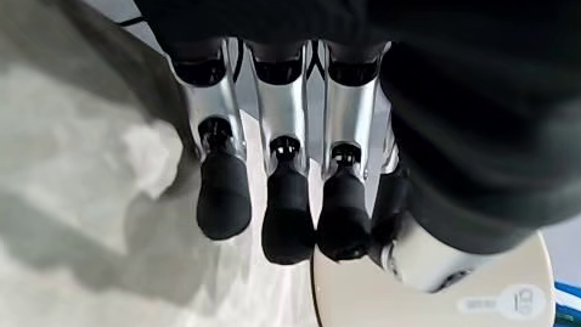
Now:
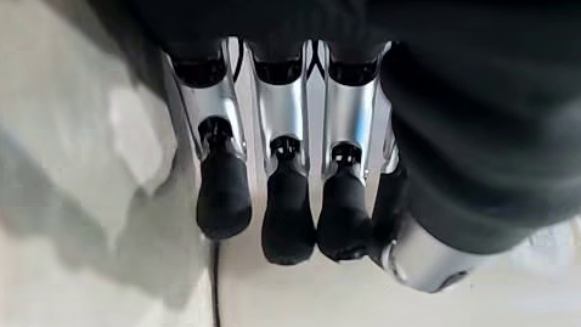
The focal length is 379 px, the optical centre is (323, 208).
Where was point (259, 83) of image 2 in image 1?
on the gripper
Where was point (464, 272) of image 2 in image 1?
on the gripper
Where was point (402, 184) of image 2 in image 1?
on the gripper
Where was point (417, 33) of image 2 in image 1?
on the gripper
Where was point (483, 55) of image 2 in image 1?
on the gripper
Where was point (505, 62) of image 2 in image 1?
on the gripper
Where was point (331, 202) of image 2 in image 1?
on the gripper
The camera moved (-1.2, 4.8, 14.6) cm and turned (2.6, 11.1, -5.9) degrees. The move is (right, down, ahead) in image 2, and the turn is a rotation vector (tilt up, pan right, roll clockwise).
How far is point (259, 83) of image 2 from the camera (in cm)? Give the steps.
Same point in image 1: it moves with the camera, so can't triangulate
Depth by eye ≈ 12.8 cm
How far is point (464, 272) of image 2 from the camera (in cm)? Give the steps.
Same point in image 1: it moves with the camera, so can't triangulate
Depth by eye ≈ 10.0 cm
